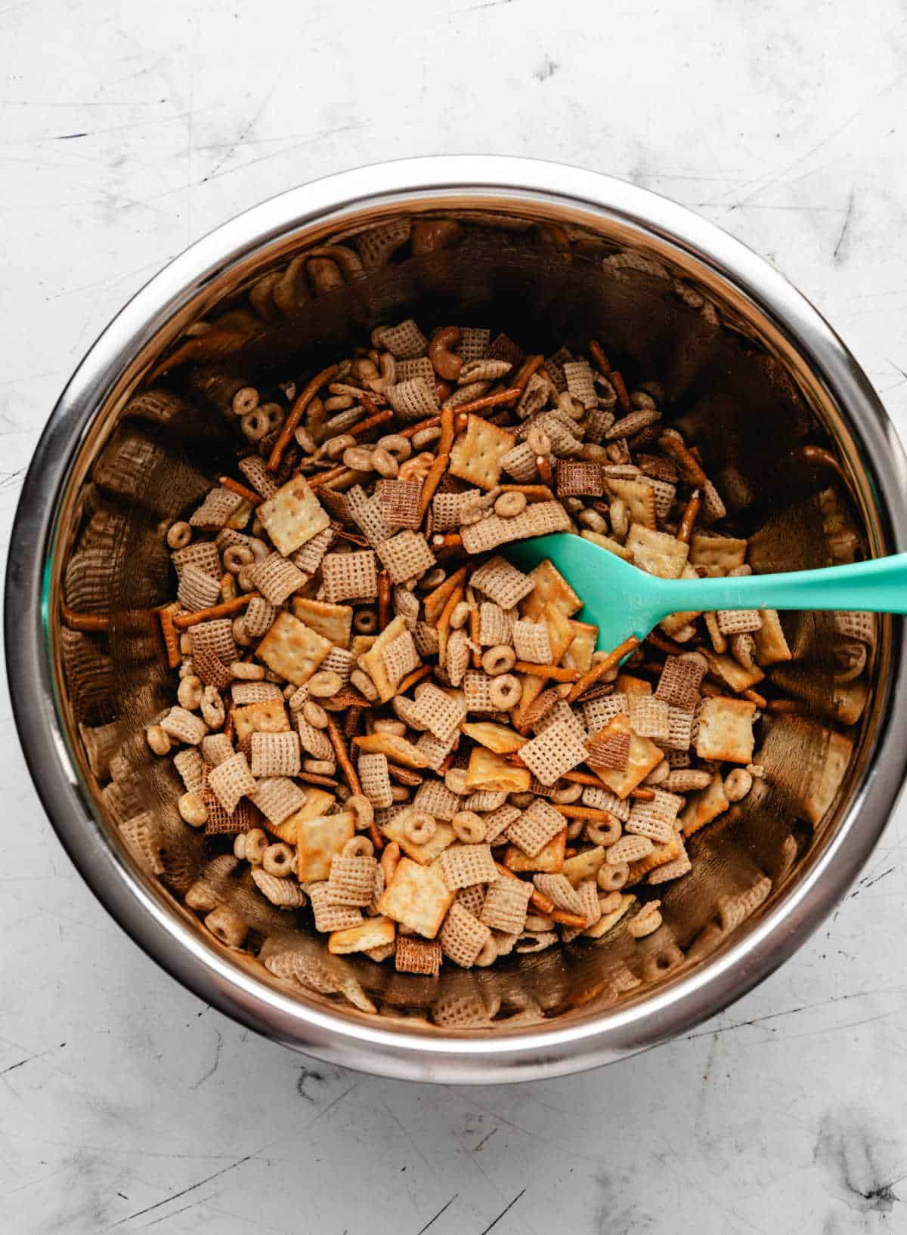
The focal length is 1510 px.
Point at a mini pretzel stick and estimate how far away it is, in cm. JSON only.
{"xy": [351, 777], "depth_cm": 53.0}
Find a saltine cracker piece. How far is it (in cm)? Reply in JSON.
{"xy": [293, 515], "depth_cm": 53.7}
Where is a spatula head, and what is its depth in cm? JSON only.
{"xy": [597, 585], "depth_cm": 53.7}
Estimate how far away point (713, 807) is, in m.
0.54
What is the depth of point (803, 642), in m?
0.54
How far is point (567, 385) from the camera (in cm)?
55.4
